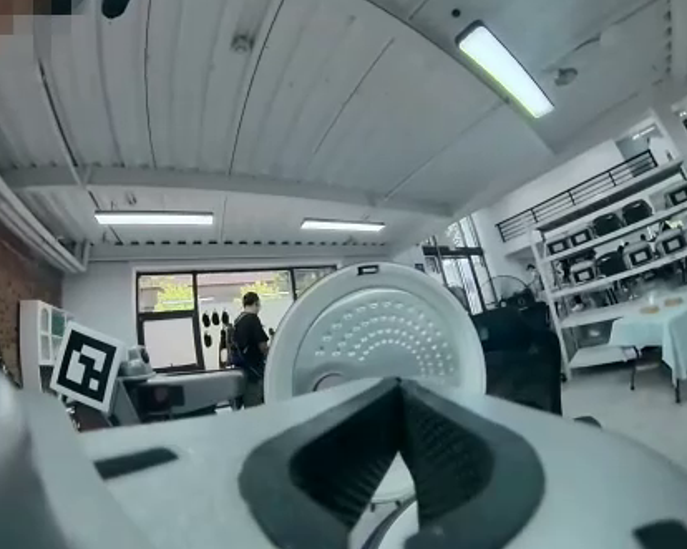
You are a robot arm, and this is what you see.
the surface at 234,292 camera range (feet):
13.9
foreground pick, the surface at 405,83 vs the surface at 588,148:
surface at 405,83
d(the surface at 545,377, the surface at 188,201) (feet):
11.2
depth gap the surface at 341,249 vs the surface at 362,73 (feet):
11.2
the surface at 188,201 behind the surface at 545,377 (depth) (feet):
6.4
